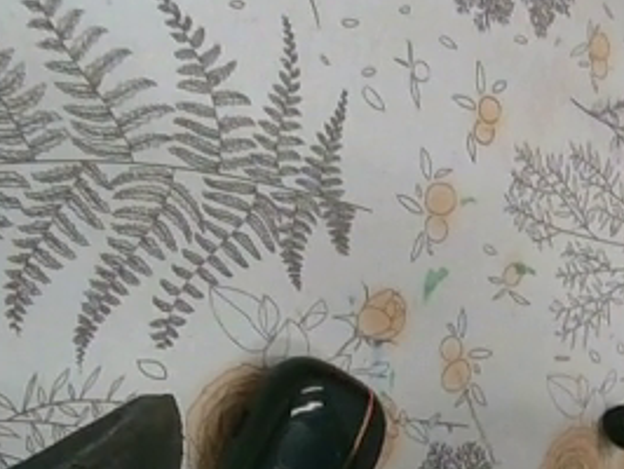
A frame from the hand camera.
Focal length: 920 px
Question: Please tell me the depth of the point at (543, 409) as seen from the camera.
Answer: 0.336 m

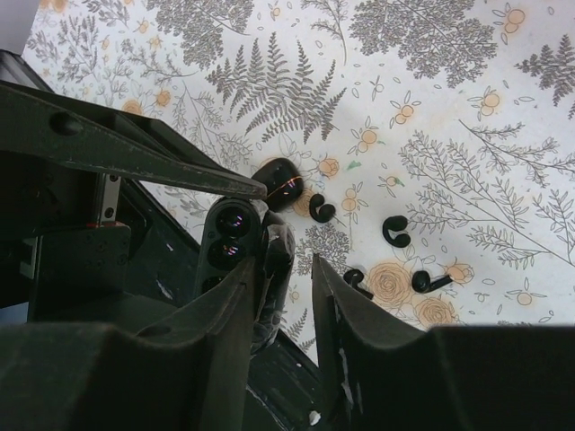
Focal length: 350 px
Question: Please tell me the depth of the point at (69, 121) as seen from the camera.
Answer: 0.125 m

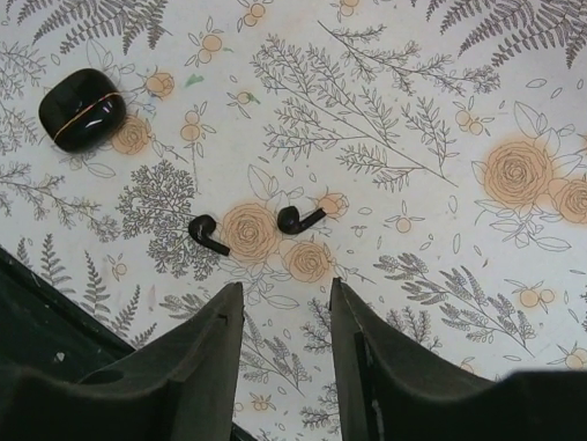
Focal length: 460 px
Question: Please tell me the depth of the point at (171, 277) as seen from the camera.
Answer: 0.299 m

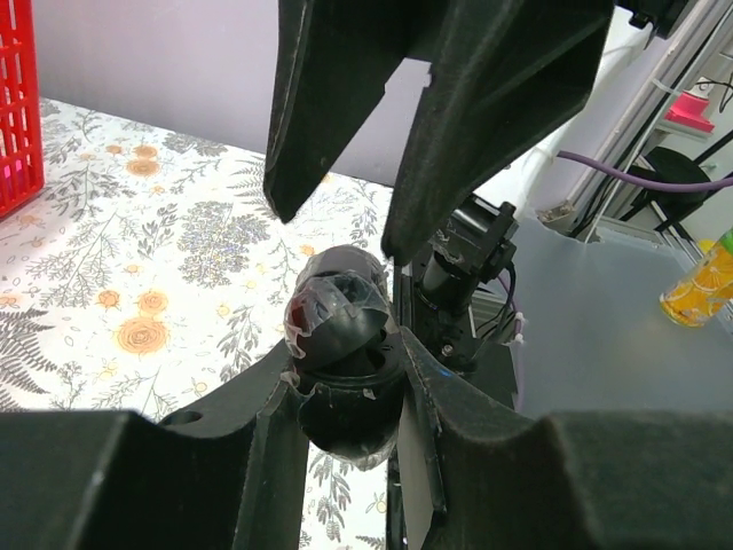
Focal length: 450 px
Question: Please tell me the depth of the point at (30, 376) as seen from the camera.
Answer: 0.353 m

